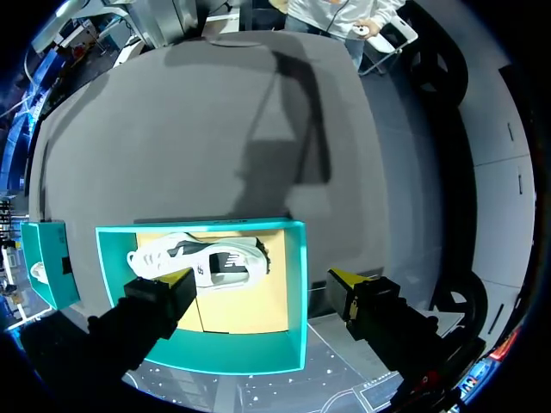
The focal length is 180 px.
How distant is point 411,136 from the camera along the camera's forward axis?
1.302 meters

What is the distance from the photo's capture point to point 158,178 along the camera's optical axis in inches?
14.45

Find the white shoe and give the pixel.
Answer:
(202,261)

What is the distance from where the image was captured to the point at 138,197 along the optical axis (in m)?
0.361

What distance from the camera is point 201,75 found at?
380 millimetres

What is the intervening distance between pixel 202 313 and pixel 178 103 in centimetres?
52.7

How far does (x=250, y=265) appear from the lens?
0.281m

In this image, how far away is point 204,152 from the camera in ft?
1.239

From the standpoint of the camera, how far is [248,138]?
1.269ft

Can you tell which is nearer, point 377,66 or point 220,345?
point 220,345

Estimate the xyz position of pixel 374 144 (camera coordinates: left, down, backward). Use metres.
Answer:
(-0.286, -0.165, -0.415)

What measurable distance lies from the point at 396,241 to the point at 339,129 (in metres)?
1.320

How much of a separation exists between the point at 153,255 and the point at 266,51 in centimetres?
60.4

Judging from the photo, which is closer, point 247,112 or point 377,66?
point 247,112

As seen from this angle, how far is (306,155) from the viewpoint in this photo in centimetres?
39.7

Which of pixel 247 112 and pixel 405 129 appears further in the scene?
pixel 405 129

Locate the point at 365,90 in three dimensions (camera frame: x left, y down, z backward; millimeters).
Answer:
(-889, -1068, -1267)

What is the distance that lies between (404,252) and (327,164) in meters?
1.451
